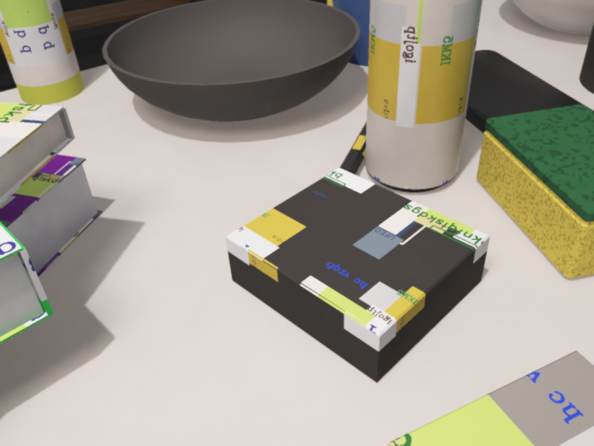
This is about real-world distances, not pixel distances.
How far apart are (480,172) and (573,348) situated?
11.9 centimetres

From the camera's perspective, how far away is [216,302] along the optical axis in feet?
0.833

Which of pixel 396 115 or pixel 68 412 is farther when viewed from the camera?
pixel 396 115

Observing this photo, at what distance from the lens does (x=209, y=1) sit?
467mm

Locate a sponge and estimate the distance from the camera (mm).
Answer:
[546, 180], 255 mm

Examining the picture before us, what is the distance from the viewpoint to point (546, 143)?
27.5 centimetres

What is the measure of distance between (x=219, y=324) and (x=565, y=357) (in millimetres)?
134

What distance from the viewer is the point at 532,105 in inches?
14.79

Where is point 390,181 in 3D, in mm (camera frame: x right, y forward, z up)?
(52, 311, 23)

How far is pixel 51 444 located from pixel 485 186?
241 mm

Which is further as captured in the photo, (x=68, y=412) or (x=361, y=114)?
(x=361, y=114)

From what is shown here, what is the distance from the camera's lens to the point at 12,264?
187 millimetres

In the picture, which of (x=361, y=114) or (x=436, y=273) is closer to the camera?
(x=436, y=273)

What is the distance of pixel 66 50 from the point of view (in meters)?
0.425

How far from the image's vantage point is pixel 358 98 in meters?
0.416

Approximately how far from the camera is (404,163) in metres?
0.301

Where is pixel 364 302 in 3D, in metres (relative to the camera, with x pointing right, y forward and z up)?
(0.025, 0.211, -0.030)

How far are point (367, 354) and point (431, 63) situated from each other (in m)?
0.141
